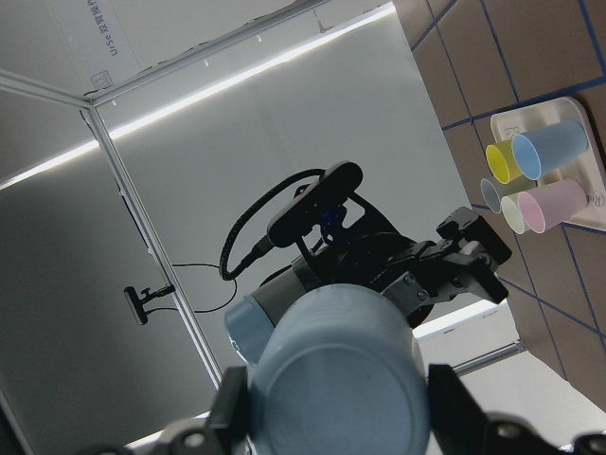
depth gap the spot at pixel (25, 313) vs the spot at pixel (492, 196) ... 174cm
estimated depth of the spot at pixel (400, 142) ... 246cm
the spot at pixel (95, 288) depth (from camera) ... 260cm
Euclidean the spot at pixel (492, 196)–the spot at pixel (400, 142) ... 163cm
